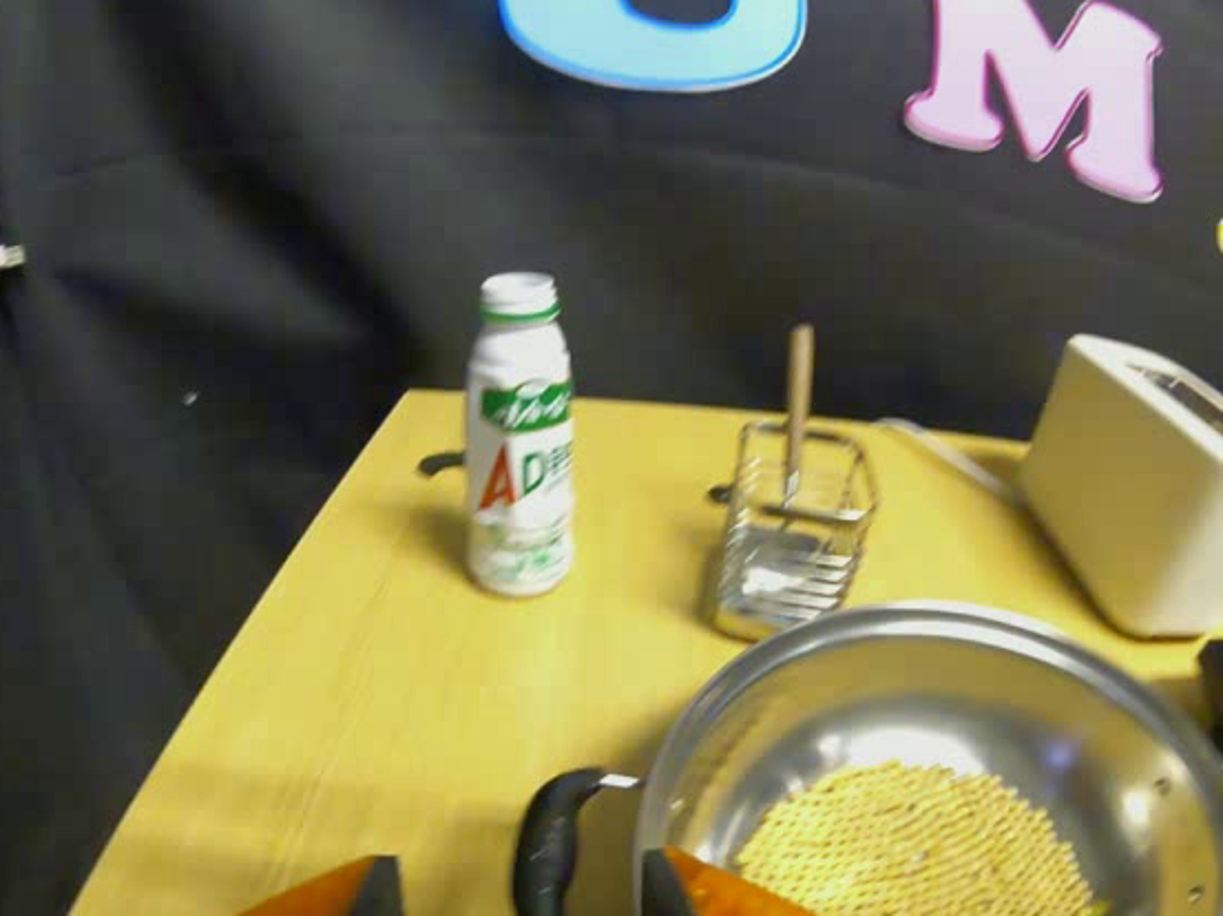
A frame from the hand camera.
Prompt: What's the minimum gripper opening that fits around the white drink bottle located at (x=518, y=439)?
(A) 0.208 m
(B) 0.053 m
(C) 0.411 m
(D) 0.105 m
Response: B

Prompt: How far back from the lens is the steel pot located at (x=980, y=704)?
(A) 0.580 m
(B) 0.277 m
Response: B

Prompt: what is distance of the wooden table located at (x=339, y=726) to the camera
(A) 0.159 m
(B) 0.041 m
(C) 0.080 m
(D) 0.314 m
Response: D

